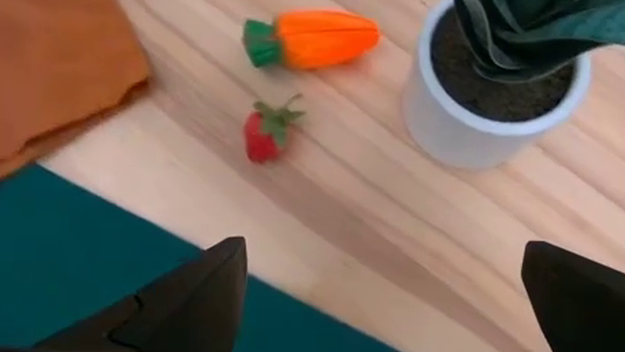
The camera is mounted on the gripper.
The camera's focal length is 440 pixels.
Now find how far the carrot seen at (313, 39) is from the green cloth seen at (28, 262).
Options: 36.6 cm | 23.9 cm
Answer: 23.9 cm
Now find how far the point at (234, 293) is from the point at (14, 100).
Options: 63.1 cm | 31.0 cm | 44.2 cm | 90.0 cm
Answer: 31.0 cm
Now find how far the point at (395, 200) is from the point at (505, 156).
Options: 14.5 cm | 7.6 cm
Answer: 7.6 cm
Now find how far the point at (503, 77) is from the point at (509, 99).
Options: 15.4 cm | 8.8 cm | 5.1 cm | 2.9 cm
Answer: 2.9 cm
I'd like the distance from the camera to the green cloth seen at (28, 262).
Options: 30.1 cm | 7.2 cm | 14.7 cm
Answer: 30.1 cm
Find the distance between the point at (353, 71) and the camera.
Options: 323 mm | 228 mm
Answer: 323 mm
